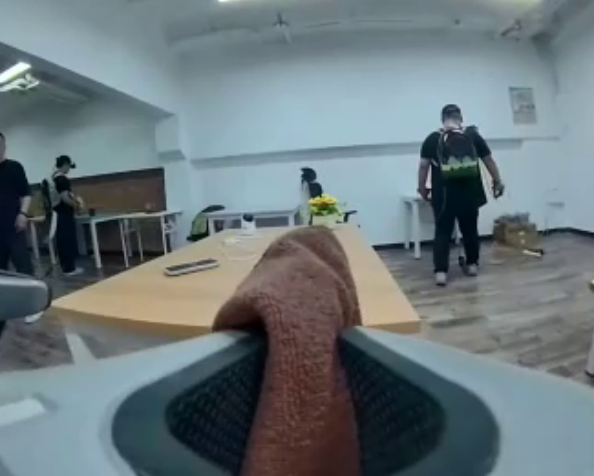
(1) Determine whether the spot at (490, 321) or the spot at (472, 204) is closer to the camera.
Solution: the spot at (490, 321)
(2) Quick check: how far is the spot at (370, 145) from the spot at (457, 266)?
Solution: ~1.88 meters
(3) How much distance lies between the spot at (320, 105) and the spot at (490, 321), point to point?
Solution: ~3.09 meters
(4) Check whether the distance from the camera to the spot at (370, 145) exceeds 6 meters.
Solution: no
